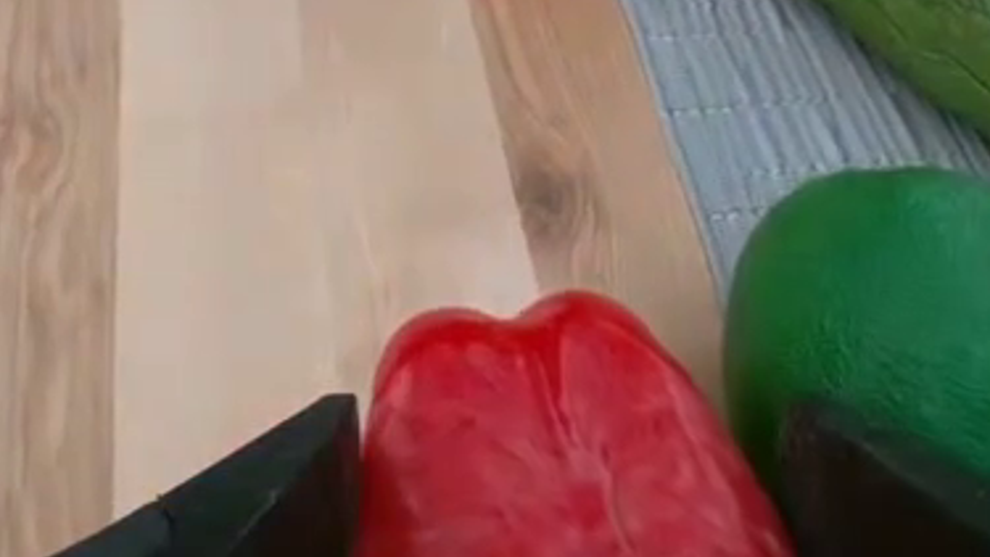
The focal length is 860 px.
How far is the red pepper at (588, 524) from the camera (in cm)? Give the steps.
True span ≈ 4.9 cm
Edge pixels: (360, 524), (780, 524)
Apparent span = 780 - 360 = 420 px
Distance = focal length × true span / apparent span = 860 × 4.9 / 420 = 10.0 cm
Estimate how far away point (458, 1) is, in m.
0.205
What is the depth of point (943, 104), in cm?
20.0
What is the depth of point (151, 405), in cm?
15.7
